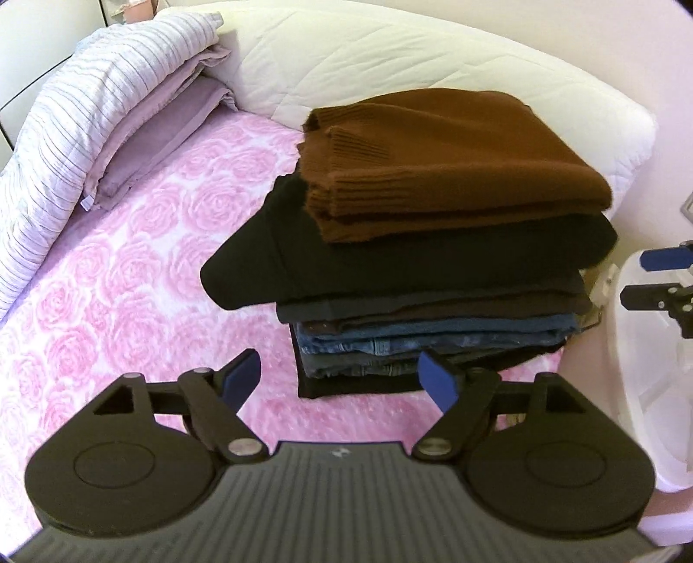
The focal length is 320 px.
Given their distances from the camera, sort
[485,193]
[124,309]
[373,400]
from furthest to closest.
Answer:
1. [124,309]
2. [373,400]
3. [485,193]

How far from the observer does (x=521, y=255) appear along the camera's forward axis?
221 millimetres

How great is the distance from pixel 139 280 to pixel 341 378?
381 mm

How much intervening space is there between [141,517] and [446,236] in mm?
222

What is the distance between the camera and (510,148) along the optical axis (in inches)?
10.28

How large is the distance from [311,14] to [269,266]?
576 millimetres

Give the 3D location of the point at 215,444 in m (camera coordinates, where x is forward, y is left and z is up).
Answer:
(0.061, 0.028, -0.038)

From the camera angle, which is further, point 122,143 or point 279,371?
point 122,143

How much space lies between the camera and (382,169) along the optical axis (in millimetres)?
194

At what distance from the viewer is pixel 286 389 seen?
14.33 inches

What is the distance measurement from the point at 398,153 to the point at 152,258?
0.45 meters

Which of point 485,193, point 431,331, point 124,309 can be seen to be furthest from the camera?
point 124,309

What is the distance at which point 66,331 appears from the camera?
40.2cm

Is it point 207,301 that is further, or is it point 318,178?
point 207,301

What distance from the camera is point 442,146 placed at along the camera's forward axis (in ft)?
0.91

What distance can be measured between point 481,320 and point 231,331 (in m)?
0.31

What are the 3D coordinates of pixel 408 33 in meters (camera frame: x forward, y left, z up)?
(0.420, -0.114, 0.406)

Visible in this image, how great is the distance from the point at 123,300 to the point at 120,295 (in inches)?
0.53

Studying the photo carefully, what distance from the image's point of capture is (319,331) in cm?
26.6

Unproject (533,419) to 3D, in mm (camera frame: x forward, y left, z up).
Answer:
(62, -47, -35)

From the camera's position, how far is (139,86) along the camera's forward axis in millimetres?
452

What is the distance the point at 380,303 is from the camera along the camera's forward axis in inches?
9.83
